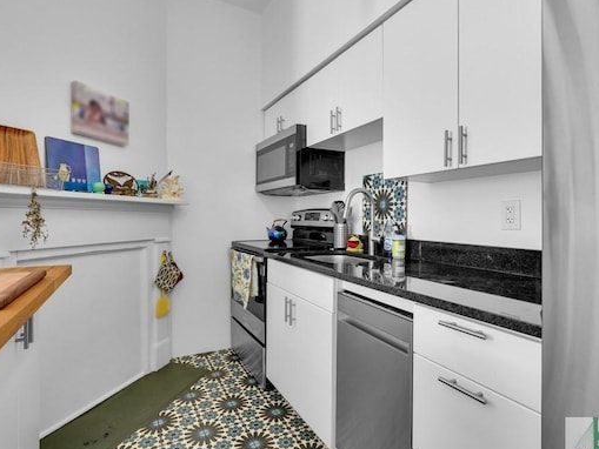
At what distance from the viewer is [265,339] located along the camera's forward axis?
2213mm

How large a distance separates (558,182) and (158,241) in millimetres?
2505

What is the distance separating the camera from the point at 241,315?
2646mm

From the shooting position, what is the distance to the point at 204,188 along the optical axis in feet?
9.32

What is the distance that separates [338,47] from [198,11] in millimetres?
1595

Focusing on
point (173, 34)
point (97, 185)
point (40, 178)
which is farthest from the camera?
point (173, 34)

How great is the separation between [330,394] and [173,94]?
2.50m

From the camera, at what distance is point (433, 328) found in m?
1.01

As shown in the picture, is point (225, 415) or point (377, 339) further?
point (225, 415)

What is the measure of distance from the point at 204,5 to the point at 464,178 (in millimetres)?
2618

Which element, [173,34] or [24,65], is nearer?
[24,65]

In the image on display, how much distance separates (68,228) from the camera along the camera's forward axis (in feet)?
6.21

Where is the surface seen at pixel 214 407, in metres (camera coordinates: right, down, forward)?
(-0.51, 1.12, 2.05)

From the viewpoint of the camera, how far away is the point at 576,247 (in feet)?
1.76

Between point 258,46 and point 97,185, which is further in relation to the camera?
point 258,46

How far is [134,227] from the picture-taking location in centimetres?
234

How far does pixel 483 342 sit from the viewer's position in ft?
2.83

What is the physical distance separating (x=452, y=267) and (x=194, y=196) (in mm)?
2085

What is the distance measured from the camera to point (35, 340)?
1138mm

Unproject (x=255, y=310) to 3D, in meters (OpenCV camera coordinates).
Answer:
(-0.30, 0.61, 2.35)

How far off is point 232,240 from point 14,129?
164 centimetres

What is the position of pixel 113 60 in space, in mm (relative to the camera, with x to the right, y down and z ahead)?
(-1255, -1113, 2246)

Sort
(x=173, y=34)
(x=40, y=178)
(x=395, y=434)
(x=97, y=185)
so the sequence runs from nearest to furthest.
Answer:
(x=395, y=434) → (x=40, y=178) → (x=97, y=185) → (x=173, y=34)
